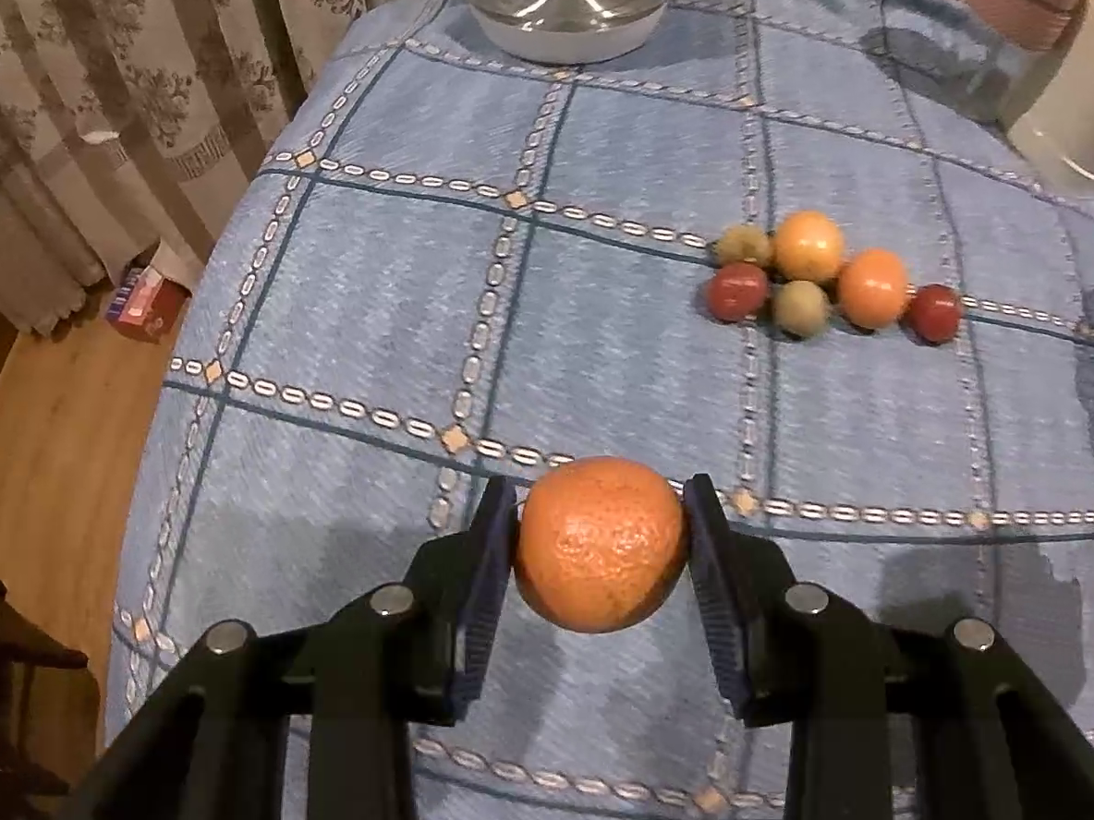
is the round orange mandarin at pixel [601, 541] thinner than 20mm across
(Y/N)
N

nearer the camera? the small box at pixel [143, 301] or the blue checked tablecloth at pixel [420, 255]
the blue checked tablecloth

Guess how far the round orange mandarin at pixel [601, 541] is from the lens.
about 94mm

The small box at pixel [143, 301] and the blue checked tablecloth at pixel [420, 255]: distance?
about 1190mm

